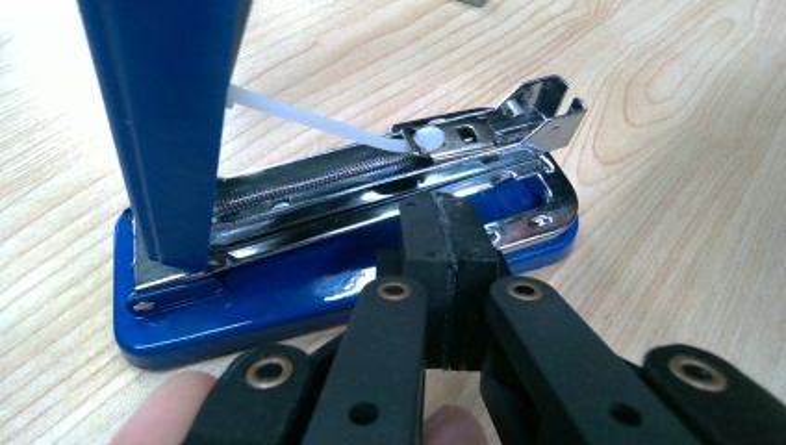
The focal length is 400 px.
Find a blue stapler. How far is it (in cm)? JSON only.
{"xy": [247, 251], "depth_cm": 9.7}
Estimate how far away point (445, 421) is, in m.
0.087
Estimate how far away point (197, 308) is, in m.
0.100
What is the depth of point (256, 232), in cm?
9.7
